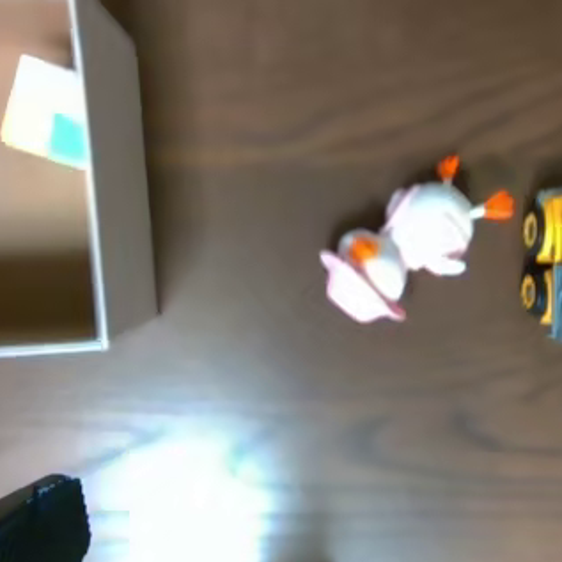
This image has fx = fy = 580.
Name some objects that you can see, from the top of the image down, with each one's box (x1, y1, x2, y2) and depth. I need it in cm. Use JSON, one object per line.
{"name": "white teal packet", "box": [2, 55, 89, 170], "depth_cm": 32.5}
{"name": "white plush duck toy", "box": [321, 156, 514, 323], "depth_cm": 35.4}

